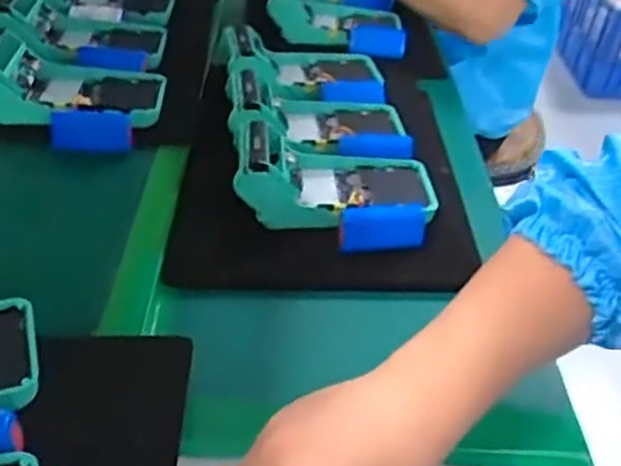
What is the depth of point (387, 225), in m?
0.52
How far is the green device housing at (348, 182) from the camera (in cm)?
56.2
